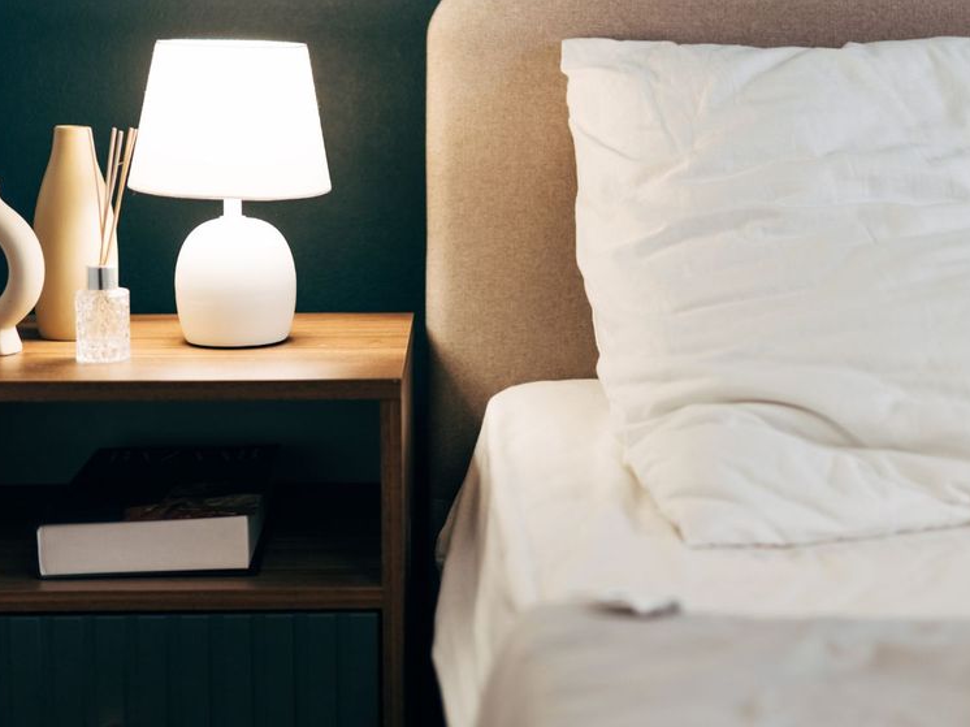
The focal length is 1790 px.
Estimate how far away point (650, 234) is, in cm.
145.4
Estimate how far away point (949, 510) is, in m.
1.286
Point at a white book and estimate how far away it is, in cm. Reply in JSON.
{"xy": [151, 544], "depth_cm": 146.5}
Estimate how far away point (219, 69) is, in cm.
154.5
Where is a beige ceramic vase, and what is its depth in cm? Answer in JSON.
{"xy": [69, 228], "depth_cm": 159.7}
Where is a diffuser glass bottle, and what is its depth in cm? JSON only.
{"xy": [104, 276], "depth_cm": 150.5}
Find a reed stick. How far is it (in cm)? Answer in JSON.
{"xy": [122, 187], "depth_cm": 154.0}
